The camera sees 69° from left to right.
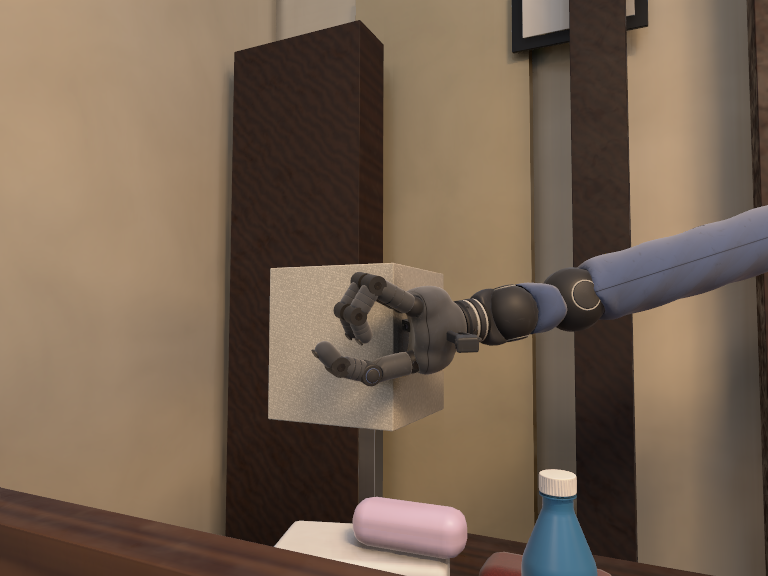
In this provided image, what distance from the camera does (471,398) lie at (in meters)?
1.563

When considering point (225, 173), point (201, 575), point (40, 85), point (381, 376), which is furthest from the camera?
point (225, 173)

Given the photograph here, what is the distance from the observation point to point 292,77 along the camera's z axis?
1577mm

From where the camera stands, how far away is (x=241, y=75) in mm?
1658

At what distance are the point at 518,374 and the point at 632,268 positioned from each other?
2.664 ft

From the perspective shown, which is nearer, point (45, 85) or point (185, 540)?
point (185, 540)

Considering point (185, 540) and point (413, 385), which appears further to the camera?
point (413, 385)

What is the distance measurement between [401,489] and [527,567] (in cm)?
118.1

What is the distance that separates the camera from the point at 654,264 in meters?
0.746

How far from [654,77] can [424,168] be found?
65.2cm

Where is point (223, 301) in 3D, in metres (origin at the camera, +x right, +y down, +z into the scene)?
(-0.496, 0.042, 1.712)

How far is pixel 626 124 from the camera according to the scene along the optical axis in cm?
124.1

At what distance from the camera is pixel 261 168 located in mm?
1608

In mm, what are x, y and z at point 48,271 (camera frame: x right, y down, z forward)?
(-733, -36, 1212)

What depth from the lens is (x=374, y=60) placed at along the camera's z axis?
1567 millimetres

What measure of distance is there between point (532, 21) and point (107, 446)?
154.5cm

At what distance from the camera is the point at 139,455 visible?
4.653 ft

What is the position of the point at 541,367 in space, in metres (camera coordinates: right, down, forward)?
(0.436, 0.220, 1.535)

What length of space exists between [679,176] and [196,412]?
1.458 meters

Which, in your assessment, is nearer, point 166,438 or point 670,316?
point 670,316

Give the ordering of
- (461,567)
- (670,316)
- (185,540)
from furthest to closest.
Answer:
(670,316)
(461,567)
(185,540)

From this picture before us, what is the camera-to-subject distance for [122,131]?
139.2 centimetres

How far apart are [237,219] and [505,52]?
908mm
